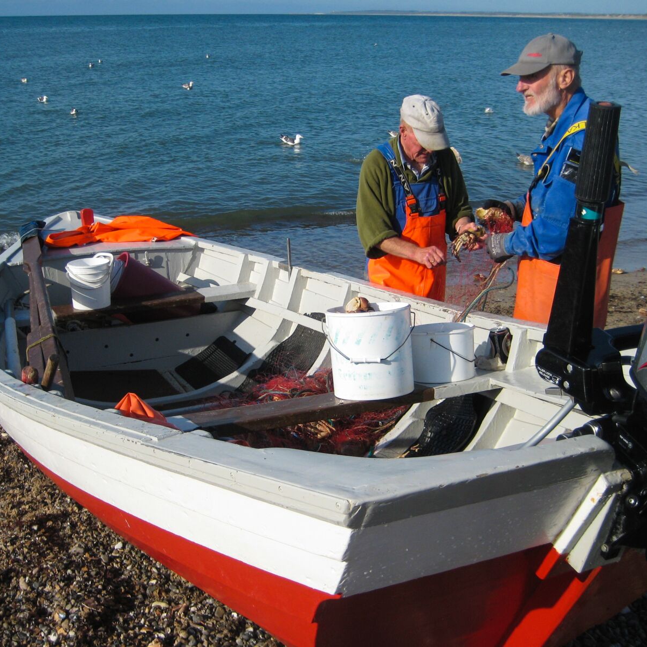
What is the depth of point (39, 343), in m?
3.934
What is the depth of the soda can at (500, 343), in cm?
370.9
